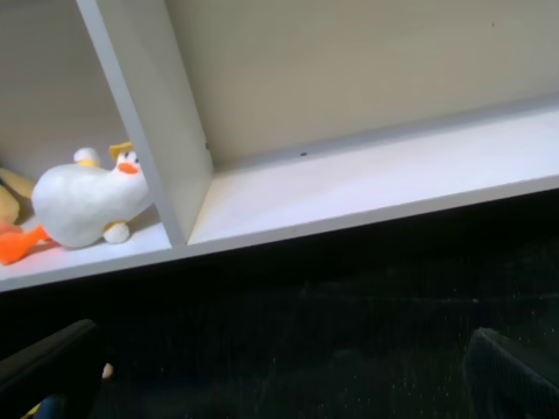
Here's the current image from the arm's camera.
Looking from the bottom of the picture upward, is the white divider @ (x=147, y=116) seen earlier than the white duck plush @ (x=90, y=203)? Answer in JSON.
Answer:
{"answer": "no"}
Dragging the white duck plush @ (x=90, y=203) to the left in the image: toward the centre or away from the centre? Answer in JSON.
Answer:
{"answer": "away from the centre"}
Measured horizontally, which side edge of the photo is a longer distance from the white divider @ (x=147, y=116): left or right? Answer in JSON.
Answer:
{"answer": "right"}
